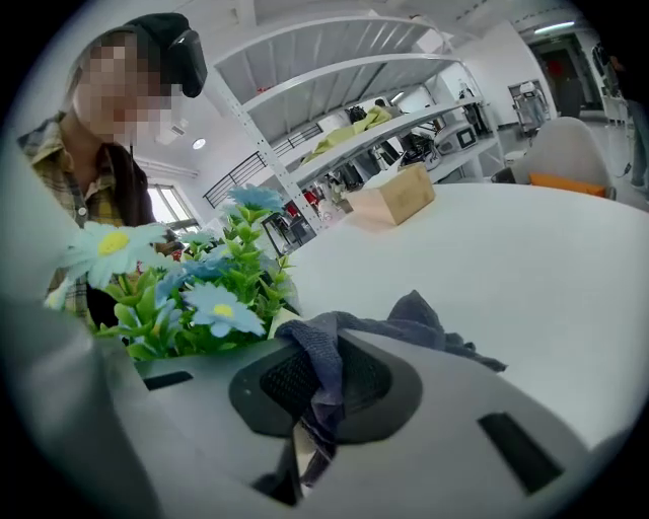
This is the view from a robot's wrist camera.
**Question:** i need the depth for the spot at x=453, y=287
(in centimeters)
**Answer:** ~12.6cm

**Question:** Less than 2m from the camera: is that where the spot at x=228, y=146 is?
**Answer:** no

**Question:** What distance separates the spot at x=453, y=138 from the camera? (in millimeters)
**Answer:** ~872mm

